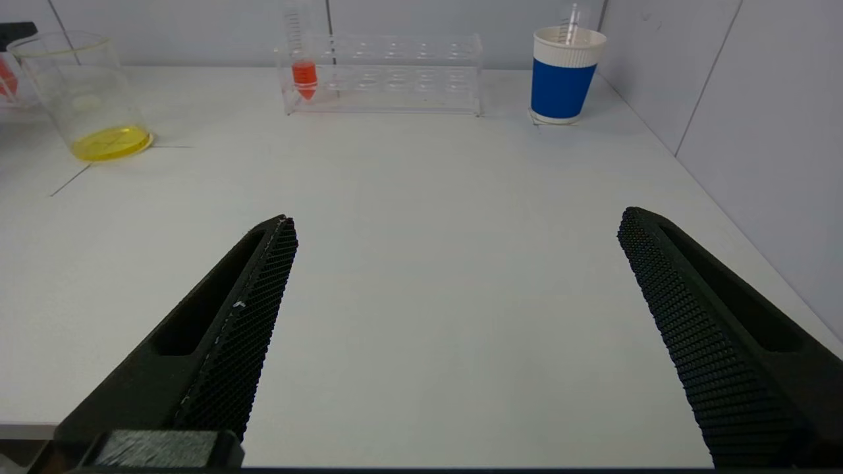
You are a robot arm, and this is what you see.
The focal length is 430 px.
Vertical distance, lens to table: 21 cm.
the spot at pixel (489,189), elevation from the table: 0 cm.
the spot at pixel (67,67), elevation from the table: 9 cm.
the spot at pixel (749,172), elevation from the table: 4 cm.
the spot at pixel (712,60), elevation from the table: 10 cm.
